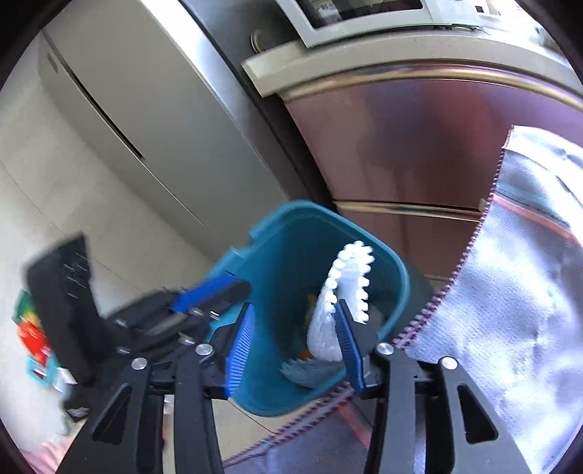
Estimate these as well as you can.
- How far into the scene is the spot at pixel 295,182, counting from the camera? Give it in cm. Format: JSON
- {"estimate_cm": 52.8}
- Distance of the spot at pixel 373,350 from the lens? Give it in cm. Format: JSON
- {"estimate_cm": 7.6}
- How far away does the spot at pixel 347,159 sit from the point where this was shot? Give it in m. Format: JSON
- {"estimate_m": 0.451}
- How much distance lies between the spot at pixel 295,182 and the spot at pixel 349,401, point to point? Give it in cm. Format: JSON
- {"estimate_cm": 50.5}
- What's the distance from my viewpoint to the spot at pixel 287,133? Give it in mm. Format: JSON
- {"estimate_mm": 470}
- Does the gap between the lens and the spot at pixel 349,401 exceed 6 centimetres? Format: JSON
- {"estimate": true}
